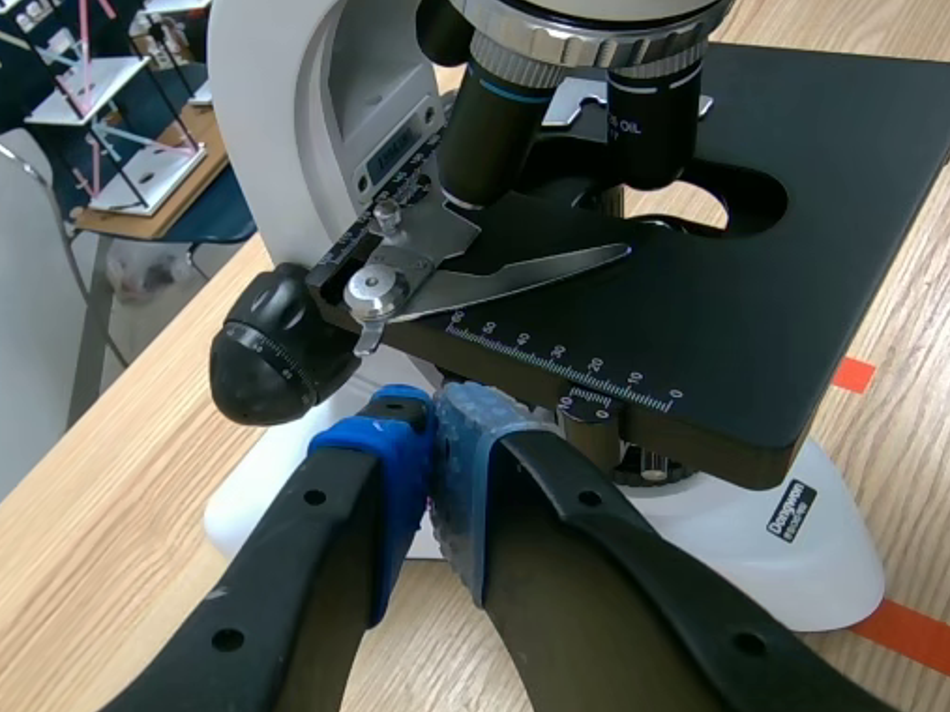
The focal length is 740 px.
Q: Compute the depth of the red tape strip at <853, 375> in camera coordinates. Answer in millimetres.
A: Looks like 352 millimetres.
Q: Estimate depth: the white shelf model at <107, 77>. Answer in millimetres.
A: It's roughly 1058 millimetres from the lens.
